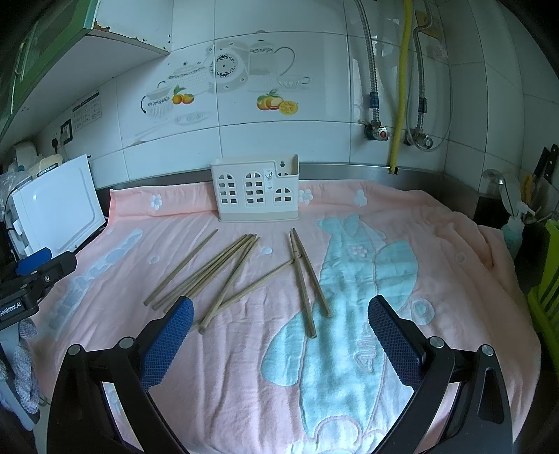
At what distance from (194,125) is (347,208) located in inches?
17.90

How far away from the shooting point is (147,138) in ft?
1.580

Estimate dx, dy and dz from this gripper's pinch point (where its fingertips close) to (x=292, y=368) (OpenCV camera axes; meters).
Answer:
(0.014, 0.107, 0.074)

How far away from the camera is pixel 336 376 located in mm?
189

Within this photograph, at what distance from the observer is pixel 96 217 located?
0.496 metres

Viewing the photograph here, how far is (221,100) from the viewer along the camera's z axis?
0.440 meters

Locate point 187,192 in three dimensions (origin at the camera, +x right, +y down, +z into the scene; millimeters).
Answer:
(-242, -119, 528)

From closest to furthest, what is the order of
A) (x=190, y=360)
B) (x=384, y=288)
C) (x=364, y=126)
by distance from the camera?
(x=190, y=360)
(x=384, y=288)
(x=364, y=126)

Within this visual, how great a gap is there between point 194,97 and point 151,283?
45.0 cm

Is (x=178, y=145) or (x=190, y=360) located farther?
(x=178, y=145)

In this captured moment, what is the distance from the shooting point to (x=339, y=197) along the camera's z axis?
0.524 metres

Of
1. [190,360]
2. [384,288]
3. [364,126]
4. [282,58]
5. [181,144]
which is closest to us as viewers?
[190,360]

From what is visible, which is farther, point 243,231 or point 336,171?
point 336,171

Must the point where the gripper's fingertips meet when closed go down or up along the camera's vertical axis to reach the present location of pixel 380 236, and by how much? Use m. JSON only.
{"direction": "up", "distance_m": 0.039}

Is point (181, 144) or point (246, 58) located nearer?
point (246, 58)

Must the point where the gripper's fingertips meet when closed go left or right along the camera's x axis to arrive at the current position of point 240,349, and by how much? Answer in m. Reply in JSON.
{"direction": "left", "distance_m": 0.046}

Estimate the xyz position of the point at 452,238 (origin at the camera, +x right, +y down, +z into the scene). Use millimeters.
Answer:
(365, 2, 341)

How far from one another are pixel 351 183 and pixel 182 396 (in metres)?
0.545

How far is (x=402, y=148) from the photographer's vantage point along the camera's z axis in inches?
18.83

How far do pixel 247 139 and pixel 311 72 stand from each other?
237 millimetres

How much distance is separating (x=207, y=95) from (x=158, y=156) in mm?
223

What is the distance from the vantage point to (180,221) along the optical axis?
515mm

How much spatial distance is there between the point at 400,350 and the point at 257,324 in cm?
21.6

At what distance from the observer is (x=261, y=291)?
309mm

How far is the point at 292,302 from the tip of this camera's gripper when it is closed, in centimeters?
16.9

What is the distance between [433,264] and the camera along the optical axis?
32.0cm

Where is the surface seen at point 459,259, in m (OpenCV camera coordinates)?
(0.348, 0.043, 0.304)
